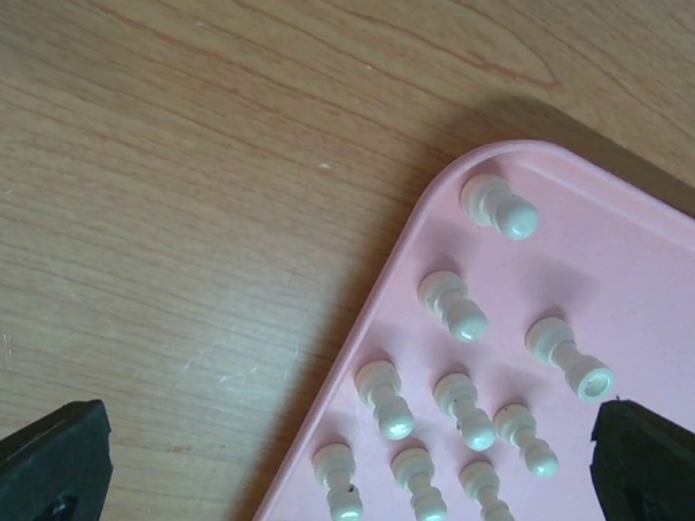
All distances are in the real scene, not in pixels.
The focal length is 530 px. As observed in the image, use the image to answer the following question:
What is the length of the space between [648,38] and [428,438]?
16.0 cm

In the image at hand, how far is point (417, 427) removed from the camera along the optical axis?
20.3 cm

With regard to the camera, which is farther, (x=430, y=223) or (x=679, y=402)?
(x=679, y=402)

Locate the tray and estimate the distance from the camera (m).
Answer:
(675, 309), 0.206 m

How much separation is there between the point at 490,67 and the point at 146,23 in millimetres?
98

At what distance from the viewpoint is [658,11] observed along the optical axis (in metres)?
0.16

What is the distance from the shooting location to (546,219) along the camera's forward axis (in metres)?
0.18

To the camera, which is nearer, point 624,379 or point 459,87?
point 459,87

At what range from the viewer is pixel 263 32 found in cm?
14.1

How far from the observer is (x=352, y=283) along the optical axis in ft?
0.58

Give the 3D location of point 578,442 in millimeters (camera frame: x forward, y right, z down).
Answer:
(226, 99, 78)

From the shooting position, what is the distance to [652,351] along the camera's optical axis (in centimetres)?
21.3

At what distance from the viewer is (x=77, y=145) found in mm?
143

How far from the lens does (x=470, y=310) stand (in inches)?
6.18

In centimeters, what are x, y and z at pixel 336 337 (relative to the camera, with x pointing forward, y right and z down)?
(18.4, -0.4, 2.7)

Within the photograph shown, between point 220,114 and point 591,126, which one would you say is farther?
point 591,126

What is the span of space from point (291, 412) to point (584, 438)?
5.02 inches

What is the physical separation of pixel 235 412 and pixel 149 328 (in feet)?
0.15
